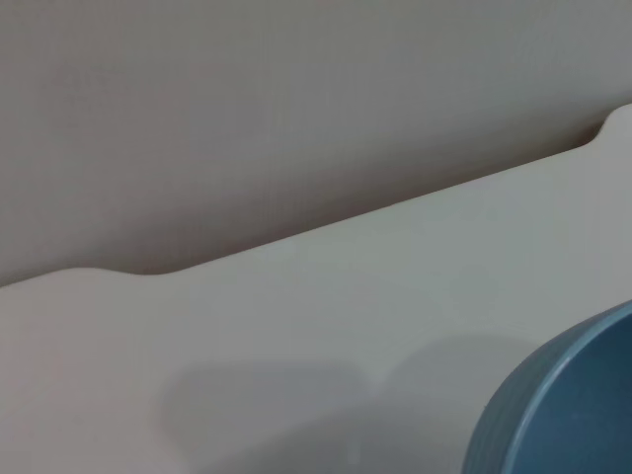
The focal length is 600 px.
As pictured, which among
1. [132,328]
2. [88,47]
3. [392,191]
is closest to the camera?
[88,47]

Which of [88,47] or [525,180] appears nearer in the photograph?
[88,47]

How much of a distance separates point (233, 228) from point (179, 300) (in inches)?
2.75

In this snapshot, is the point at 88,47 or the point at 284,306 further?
the point at 284,306

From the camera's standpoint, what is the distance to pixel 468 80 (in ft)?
1.24

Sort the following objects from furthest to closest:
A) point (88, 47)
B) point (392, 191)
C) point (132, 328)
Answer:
point (392, 191) > point (132, 328) > point (88, 47)

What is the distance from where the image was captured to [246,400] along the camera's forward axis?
0.32m

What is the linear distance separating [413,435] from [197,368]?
118mm

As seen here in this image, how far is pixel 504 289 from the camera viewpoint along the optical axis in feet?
1.19

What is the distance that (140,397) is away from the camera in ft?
1.03

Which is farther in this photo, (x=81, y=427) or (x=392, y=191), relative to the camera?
(x=392, y=191)

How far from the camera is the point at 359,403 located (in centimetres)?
31.6

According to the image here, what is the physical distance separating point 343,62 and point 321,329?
14.8 cm

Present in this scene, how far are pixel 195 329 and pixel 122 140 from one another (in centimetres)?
11.1

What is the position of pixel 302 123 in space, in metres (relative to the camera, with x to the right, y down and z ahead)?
(-0.004, -0.068, 0.352)

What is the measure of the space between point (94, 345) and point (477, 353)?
0.692ft

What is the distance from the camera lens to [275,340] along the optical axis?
13.31 inches

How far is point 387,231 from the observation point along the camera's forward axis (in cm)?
38.9

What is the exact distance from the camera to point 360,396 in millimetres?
318

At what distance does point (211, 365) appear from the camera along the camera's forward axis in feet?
1.07

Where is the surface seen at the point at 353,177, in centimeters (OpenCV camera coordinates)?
(3.0, -4.3, 41.2)

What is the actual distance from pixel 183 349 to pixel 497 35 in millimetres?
256

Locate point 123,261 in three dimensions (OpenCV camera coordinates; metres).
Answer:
(-0.117, 0.014, 0.382)
